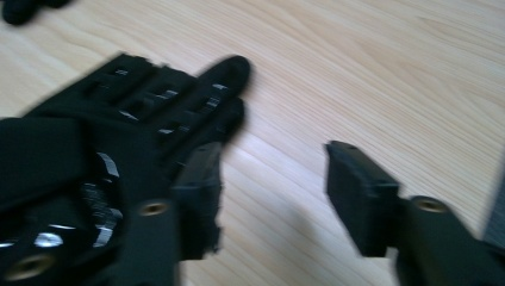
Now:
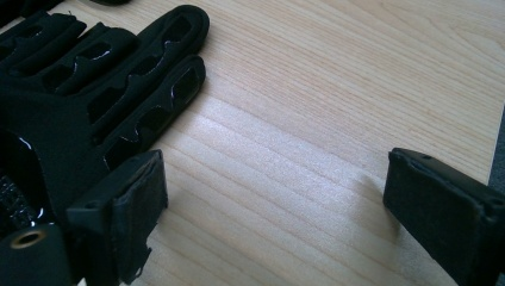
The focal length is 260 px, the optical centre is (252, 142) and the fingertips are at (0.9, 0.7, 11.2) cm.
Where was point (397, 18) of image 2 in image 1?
[415, 78]
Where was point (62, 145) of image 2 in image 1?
[136, 165]
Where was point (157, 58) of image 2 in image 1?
[209, 99]
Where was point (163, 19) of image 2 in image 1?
[216, 66]
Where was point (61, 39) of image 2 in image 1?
[139, 78]
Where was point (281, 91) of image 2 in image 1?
[308, 134]
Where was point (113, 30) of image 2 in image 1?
[178, 73]
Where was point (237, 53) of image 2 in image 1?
[274, 97]
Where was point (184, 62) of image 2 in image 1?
[229, 104]
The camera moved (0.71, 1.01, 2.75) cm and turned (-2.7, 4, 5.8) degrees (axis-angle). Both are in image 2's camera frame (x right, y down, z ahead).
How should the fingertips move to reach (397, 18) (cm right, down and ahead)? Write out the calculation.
Same point in image 1: (415, 78)
Lens distortion: small
With the camera's turn undone = (415, 78) rotated by (2.7, -4, -5.8) degrees = (385, 53)
Parallax in y = 53 - 18 = 35 px
Pixels from centre = 53 - 142 = -89 px
Depth = (focal length * move down - pixels from centre * move ahead) / parallax = (260 * 1.01 - (-89) * 2.75) / 35 = (262.6 - (-244.75)) / 35 = 507.35 / 35 = 14.5 cm
Right of the camera = (x - centre x) * depth / focal length = (397 - 252) * 14.5 / 260 = 8.1 cm
Down from the camera = (y - centre y) * depth / focal length = (18 - 142) * 14.5 / 260 = -6.9 cm
Offset = (right, down, depth) - fingertips = (8.1, -6.9, 14.5) - (0.9, 0.7, 11.2) = (7.2, -7.6, 3.3) cm
Between the fingers? no
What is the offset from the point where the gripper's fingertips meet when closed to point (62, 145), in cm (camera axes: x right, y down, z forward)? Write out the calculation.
Same point in image 1: (136, 165)
Lens distortion: small
With the camera's turn undone = (136, 165) rotated by (2.7, -4, -5.8) degrees = (117, 166)
Parallax in x = 117 - 62 = 55 px
Pixels from centre = 117 - 252 = -135 px
Depth = (focal length * move right - pixels from centre * move ahead) / parallax = (260 * 0.71 - (-135) * 2.75) / 55 = (184.6 - (-371.25)) / 55 = 555.85 / 55 = 10.1 cm
Right of the camera = (x - centre x) * depth / focal length = (62 - 252) * 10.1 / 260 = -7.4 cm
Down from the camera = (y - centre y) * depth / focal length = (145 - 142) * 10.1 / 260 = 0.1 cm
Offset = (right, down, depth) - fingertips = (-7.4, 0.1, 10.1) - (0.9, 0.7, 11.2) = (-8.3, -0.6, -1.1) cm
Between the fingers? no
